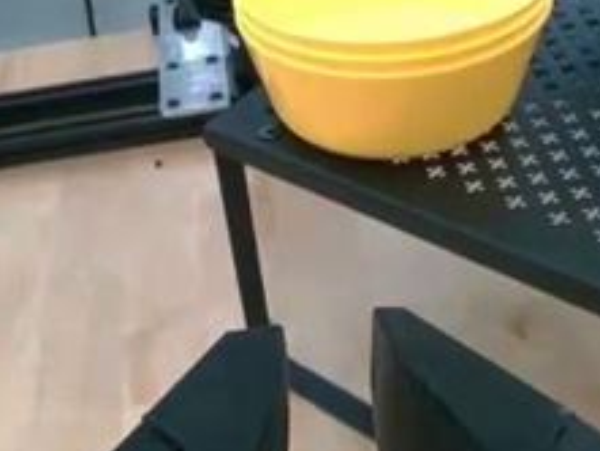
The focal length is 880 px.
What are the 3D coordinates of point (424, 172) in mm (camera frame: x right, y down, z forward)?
(45, -20, 324)

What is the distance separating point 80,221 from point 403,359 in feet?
1.634

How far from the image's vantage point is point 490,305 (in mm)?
479

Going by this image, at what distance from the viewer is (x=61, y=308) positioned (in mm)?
506

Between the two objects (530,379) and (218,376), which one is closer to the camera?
(218,376)

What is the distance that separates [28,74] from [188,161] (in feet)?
0.633

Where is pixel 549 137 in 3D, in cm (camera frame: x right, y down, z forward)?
(9.2, -3.3, 33.4)

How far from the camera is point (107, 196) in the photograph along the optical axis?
0.581 meters

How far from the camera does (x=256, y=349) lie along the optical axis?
9.3 centimetres

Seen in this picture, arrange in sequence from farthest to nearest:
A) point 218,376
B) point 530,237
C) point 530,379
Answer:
point 530,379 > point 530,237 > point 218,376

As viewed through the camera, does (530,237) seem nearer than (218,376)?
No

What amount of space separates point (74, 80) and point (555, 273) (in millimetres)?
496

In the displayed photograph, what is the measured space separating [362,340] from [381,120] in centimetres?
18.6

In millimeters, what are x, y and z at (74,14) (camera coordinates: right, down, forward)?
(-659, -612, 2491)

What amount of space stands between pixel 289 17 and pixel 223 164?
0.079 m

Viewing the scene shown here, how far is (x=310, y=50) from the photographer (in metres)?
0.295

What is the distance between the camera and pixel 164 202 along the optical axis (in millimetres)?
571

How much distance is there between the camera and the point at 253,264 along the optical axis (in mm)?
423

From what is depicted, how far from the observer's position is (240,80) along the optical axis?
2.125 feet

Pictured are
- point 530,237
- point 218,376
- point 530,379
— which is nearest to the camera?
point 218,376

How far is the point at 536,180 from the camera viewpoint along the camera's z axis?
316 mm

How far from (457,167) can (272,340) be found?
0.238 metres
